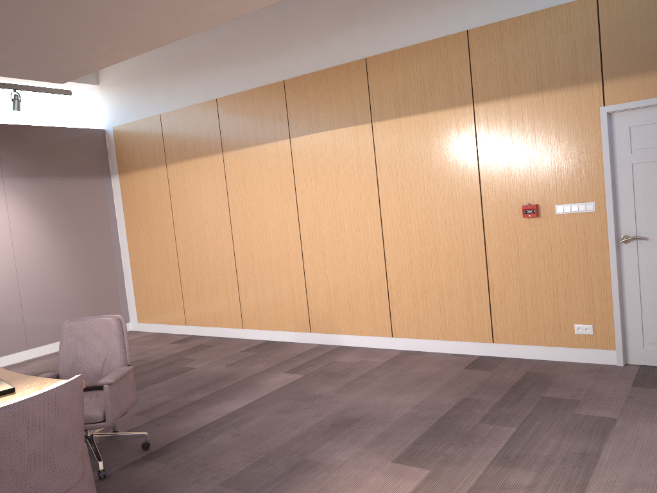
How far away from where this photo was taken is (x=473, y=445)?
3.58 metres

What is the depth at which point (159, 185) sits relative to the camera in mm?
7875

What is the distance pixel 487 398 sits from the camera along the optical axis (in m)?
4.34

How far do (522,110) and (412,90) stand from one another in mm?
1094

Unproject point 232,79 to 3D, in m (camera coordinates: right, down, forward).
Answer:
(-1.16, -2.02, 6.88)

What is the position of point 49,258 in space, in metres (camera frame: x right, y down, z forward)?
(-3.76, 0.16, 7.67)

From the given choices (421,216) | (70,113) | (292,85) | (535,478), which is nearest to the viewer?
(535,478)

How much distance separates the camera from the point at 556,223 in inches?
194

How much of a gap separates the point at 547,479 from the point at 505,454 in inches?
14.1

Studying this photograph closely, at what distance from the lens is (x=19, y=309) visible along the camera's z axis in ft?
24.0

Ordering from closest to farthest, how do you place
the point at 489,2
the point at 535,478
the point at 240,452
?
the point at 535,478 → the point at 240,452 → the point at 489,2

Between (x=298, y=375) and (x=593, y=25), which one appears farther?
(x=298, y=375)

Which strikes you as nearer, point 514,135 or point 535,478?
point 535,478

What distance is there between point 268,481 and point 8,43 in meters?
3.81

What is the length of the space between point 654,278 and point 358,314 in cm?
287

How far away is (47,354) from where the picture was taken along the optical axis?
7599 millimetres

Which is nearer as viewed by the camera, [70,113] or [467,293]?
[467,293]

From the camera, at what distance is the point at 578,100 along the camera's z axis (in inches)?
186

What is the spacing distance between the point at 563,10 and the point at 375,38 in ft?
5.90

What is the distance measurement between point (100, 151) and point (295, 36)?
3750mm

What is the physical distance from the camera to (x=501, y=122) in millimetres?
5105

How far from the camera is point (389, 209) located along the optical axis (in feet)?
19.2

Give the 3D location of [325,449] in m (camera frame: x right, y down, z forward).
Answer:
(-0.02, 1.33, 3.74)
